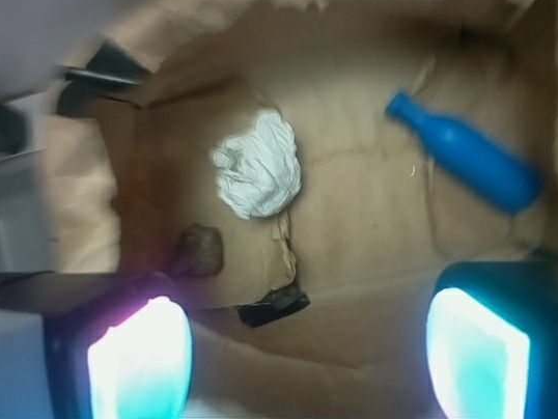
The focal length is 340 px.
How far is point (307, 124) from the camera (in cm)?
24.1
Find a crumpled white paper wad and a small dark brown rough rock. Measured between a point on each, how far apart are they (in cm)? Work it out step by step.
Crumpled white paper wad: pixel (256, 166), depth: about 19.8 cm
Small dark brown rough rock: pixel (198, 249), depth: about 22.8 cm
Difference in the image plane: about 6.9 cm
Depth difference = 22.8 - 19.8 = 3.0 cm
Total distance = sqrt(difference in the image plane^2 + depth difference^2) = sqrt(6.9^2 + 3.0^2) = 7.5 cm
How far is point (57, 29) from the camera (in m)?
0.201
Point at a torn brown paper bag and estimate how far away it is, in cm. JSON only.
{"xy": [354, 222], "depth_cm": 23.9}
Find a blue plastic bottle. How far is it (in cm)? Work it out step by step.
Location: (465, 152)
Opposite edges: (388, 103), (534, 200)
Apparent size = sqrt((534 - 388)^2 + (200 - 103)^2) = 175 px
True size: about 10.8 cm
Depth = focal length * true size / apparent size = 340 * 10.8 / 175 = 21.0 cm
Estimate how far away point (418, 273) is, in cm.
23.5
